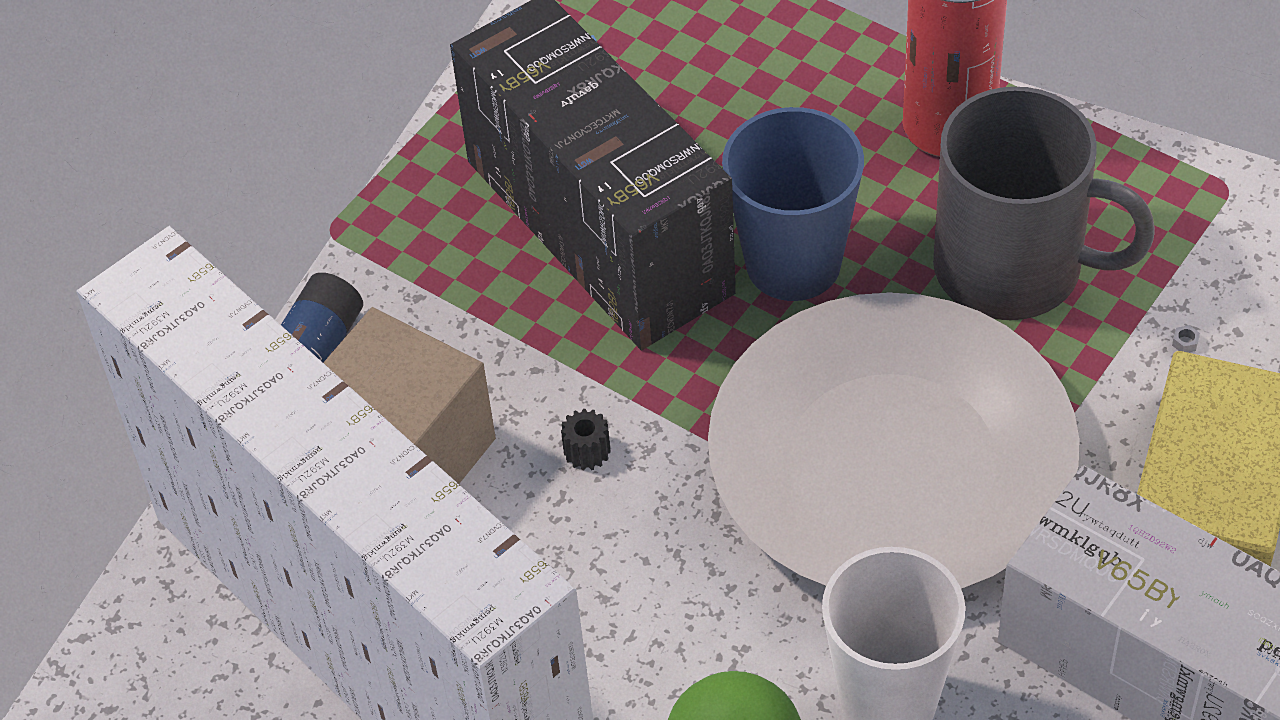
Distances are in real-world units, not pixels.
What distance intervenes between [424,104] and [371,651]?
43.8cm

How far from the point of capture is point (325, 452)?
46.19 inches

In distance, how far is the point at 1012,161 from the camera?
1.455 meters

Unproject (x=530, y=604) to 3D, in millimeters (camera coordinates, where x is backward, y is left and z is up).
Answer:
(-1122, 46, -103)

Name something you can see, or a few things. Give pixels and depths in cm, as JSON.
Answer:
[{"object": "cup", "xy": [893, 628], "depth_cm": 129.5}, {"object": "nut", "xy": [1186, 333], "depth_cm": 142.8}]

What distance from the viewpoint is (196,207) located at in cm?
274.8

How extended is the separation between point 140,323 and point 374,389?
16.3 cm

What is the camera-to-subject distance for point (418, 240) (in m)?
1.496

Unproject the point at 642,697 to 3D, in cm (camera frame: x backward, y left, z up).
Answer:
(-131.6, -0.1, -16.7)

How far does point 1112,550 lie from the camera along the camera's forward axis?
49.90 inches

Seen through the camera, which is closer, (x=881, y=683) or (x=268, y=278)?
(x=881, y=683)

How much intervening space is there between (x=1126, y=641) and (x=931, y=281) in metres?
0.284

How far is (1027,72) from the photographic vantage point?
2802mm

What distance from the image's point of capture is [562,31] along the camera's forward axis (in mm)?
1449

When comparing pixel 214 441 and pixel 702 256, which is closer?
pixel 214 441

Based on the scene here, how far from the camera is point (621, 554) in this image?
136.6 centimetres

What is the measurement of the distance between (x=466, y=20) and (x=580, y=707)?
69.84 inches

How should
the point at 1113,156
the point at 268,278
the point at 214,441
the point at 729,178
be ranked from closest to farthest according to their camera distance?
the point at 214,441 → the point at 729,178 → the point at 1113,156 → the point at 268,278
